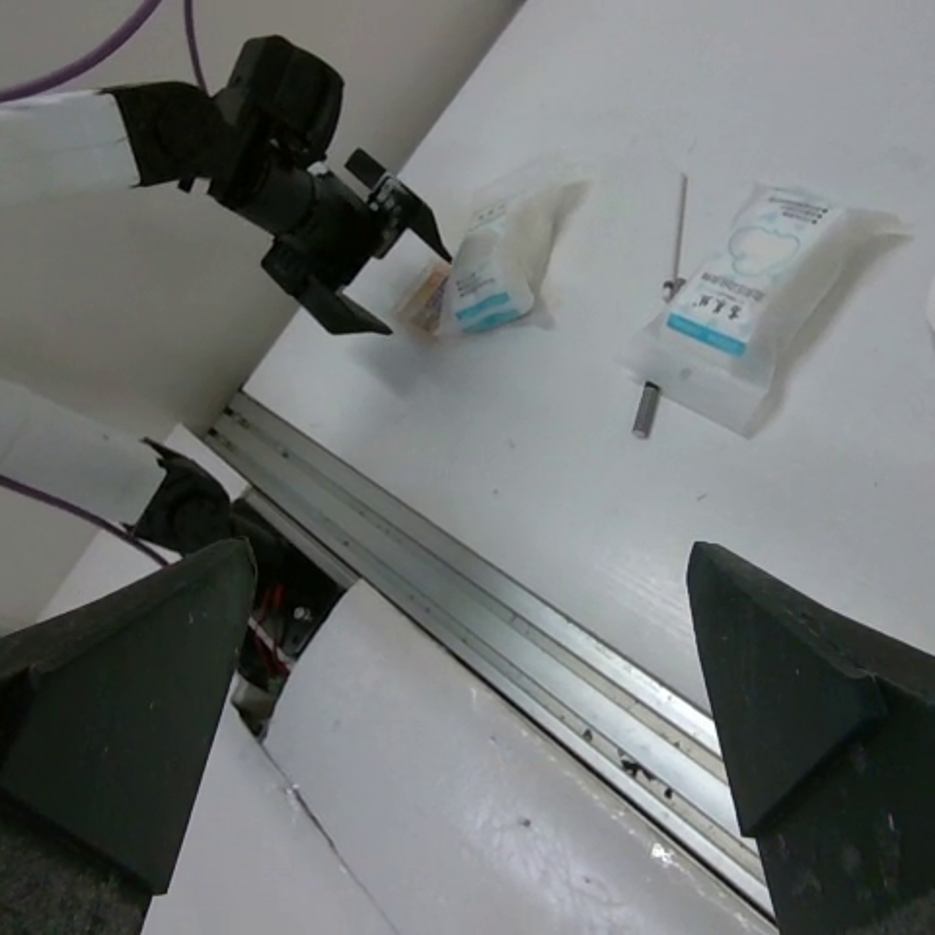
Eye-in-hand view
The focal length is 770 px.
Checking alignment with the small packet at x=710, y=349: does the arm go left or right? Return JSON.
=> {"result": "right"}
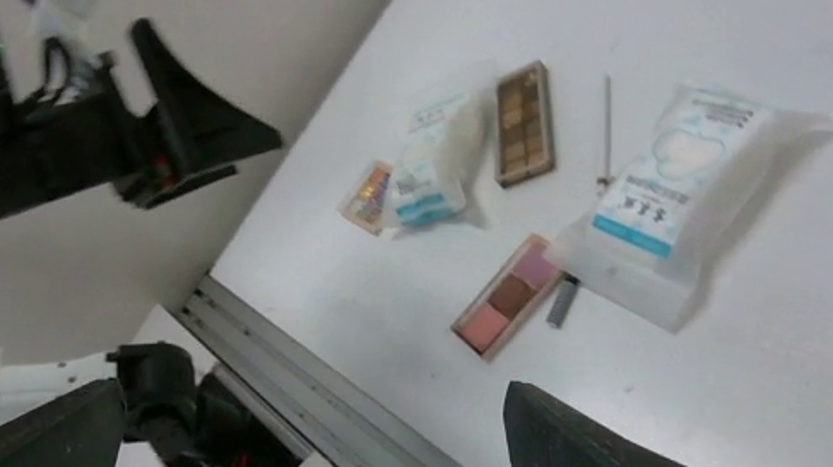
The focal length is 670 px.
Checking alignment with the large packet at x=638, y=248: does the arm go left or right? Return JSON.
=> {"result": "right"}
